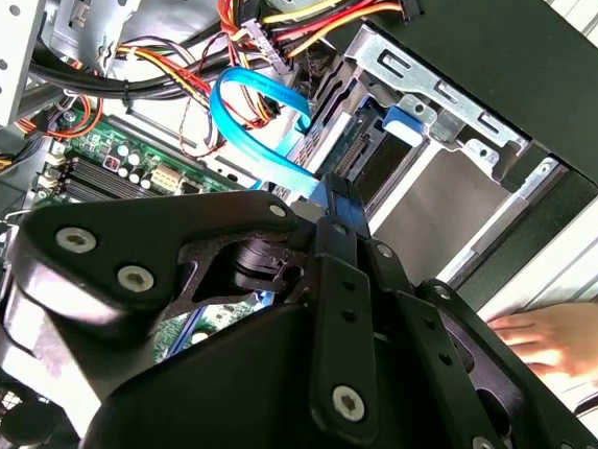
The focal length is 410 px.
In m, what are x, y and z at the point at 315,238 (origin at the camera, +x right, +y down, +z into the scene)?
(0.005, 0.004, 0.117)

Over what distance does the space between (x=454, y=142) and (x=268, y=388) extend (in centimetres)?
14.0

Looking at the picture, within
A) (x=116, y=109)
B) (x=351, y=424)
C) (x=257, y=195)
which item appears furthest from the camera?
(x=116, y=109)

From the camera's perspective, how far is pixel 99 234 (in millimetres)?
77

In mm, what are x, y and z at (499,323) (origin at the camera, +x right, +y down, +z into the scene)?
(206, 101, 415)

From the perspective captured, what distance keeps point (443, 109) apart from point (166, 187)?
22.8cm

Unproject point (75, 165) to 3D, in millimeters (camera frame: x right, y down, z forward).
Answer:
(-168, -44, 314)

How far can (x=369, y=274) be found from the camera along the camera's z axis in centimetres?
11.9

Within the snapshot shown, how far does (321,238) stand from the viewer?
116mm

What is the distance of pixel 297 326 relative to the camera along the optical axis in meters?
0.087

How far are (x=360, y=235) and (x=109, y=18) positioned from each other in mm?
201

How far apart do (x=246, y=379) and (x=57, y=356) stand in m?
0.032

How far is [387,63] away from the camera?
14.5 cm

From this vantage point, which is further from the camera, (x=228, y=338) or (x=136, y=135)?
(x=136, y=135)

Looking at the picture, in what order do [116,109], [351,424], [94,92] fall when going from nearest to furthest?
[351,424], [94,92], [116,109]

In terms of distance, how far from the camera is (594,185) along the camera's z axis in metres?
0.165

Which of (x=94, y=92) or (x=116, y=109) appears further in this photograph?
(x=116, y=109)

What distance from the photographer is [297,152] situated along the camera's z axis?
231mm

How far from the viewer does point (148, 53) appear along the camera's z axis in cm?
23.8

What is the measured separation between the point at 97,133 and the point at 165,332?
203mm

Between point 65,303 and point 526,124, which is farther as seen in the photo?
point 526,124

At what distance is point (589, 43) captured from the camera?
0.453 feet

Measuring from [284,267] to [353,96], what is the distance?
10.6 cm
